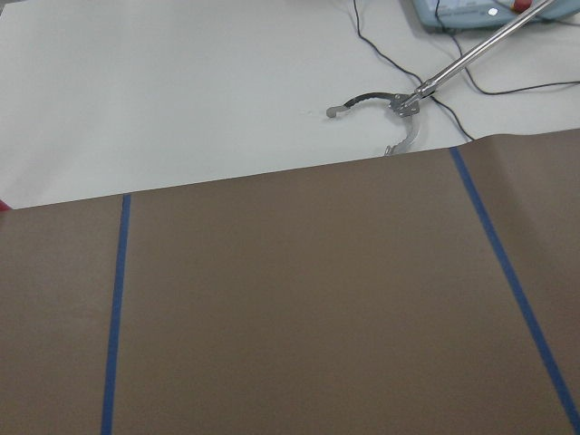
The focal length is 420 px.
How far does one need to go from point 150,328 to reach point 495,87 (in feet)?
2.090

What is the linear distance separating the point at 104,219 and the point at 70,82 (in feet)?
1.421

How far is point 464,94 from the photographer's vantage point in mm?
688

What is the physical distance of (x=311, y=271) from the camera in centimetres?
43.8

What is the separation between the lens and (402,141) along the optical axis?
637 millimetres

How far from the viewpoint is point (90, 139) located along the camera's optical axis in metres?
0.702

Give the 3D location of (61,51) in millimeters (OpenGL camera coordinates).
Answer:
(-456, 336, -836)

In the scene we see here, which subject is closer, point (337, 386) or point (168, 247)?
point (337, 386)

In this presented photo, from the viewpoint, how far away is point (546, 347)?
38.0 centimetres

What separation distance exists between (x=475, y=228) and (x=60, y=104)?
2.342 feet

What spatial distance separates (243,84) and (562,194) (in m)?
0.519

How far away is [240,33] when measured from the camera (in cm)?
82.1

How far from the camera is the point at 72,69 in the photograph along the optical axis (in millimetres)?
803

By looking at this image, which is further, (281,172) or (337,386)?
(281,172)

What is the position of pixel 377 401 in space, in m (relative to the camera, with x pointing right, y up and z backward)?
(0.076, -0.159, -0.369)

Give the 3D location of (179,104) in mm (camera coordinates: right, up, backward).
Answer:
(-191, 199, -728)

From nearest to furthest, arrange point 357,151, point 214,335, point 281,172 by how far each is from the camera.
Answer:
point 214,335
point 281,172
point 357,151

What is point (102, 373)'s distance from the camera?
1.317ft

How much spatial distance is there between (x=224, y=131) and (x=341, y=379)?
447 mm

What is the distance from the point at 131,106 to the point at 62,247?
346 mm

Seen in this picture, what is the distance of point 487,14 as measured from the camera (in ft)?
2.448

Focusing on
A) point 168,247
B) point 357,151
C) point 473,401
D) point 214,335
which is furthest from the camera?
point 357,151
